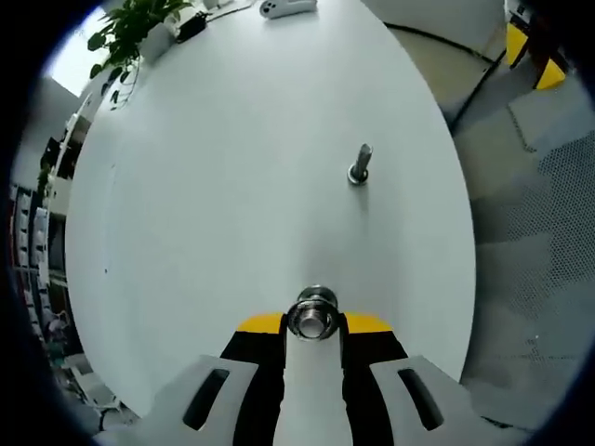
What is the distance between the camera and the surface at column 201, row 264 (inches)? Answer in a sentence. By my estimate, the surface at column 201, row 264 is 7.7in from the camera.
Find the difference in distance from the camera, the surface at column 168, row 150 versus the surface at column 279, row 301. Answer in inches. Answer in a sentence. The surface at column 168, row 150 sits deeper in the scene than the surface at column 279, row 301, by 1.6in.
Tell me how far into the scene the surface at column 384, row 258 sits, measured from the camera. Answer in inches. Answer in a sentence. The surface at column 384, row 258 has a depth from the camera of 7.0in.
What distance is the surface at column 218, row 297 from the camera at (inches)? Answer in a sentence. Seen from the camera, the surface at column 218, row 297 lies at a depth of 7.5in.
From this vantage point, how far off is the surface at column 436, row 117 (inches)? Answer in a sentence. The z-distance from the camera to the surface at column 436, row 117 is 7.3in.
